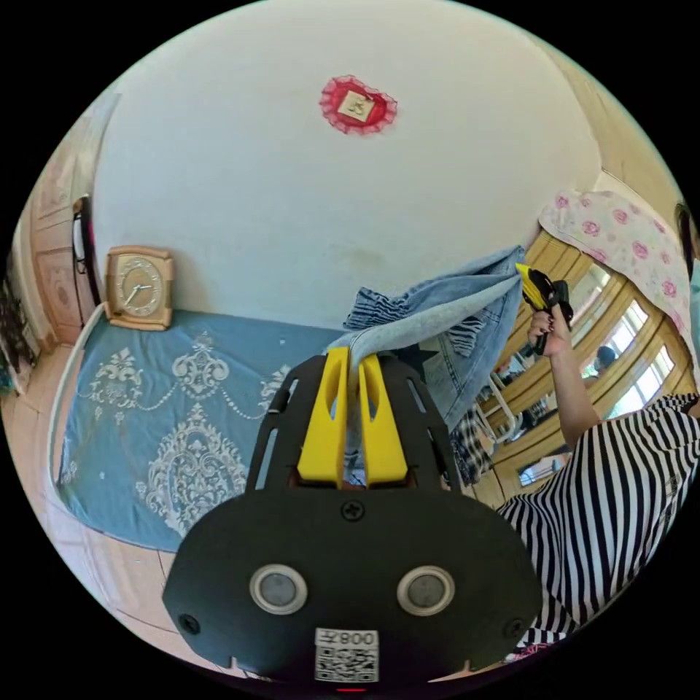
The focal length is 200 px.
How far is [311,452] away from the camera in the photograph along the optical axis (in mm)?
67

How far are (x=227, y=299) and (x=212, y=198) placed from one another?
453 mm

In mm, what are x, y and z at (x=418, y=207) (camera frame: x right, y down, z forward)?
(272, -620, 698)

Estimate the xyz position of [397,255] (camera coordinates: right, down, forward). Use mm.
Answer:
(202, -469, 880)

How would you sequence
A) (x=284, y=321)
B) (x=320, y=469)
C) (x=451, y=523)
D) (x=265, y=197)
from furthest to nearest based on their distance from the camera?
(x=284, y=321), (x=265, y=197), (x=320, y=469), (x=451, y=523)

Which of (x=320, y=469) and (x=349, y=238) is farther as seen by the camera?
(x=349, y=238)

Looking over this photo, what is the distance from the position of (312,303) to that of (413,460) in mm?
999

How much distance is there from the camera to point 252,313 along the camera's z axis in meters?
0.920

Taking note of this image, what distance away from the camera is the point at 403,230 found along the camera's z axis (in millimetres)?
779

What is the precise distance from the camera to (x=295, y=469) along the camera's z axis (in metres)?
0.063

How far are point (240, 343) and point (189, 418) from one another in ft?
1.293

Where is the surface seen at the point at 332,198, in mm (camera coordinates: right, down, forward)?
(-79, -565, 607)

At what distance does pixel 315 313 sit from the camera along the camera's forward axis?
1.049 m

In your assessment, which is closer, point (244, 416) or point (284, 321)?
point (244, 416)

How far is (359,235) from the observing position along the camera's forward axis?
761 mm

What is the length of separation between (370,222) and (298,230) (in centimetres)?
28.8

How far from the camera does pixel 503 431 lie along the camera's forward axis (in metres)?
1.157

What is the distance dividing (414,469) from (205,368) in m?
0.857

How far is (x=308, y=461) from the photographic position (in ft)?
0.211

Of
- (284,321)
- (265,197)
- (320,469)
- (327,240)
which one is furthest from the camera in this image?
(284,321)

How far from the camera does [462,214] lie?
75.0 centimetres

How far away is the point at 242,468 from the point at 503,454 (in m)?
1.662
